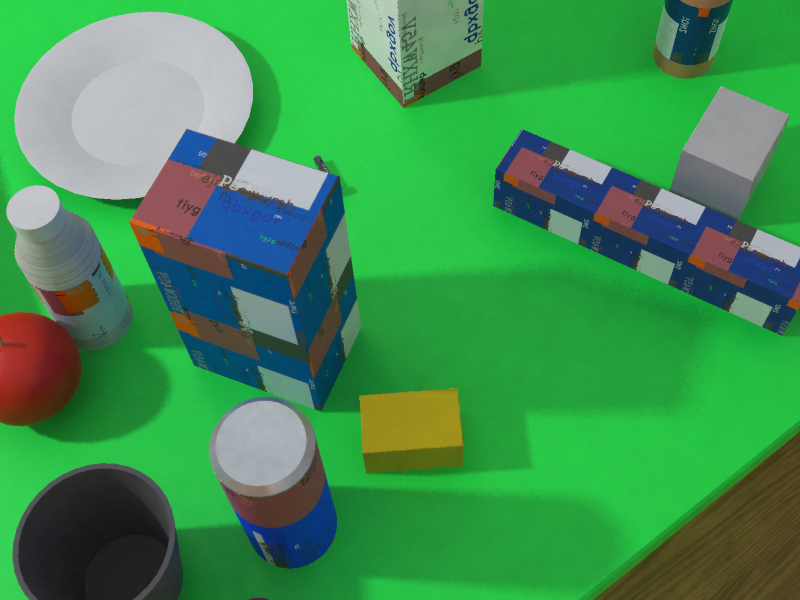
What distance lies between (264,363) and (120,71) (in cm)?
30.2

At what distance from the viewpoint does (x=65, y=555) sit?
624 millimetres

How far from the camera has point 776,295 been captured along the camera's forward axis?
680 mm

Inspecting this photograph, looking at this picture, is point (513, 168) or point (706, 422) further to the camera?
point (513, 168)

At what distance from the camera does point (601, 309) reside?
72.6 cm

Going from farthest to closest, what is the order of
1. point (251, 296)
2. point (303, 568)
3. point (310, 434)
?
point (303, 568), point (251, 296), point (310, 434)

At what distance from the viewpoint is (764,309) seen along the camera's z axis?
0.698 metres

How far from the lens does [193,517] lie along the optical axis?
666 millimetres

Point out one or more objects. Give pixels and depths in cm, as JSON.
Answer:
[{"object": "bottle", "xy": [68, 269], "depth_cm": 64.4}, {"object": "can", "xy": [275, 480], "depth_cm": 53.4}]

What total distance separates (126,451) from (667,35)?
0.473 metres

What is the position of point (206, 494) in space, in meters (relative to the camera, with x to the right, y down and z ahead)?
(-0.118, 0.119, 0.673)

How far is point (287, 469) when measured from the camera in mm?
537

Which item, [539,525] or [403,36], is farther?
[403,36]

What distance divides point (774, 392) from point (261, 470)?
1.118 feet

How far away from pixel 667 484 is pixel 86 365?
376 mm

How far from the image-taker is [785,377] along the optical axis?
2.288 ft

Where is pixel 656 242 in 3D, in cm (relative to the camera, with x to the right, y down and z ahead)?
(16.3, -3.7, 70.1)

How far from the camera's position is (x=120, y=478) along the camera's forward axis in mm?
604
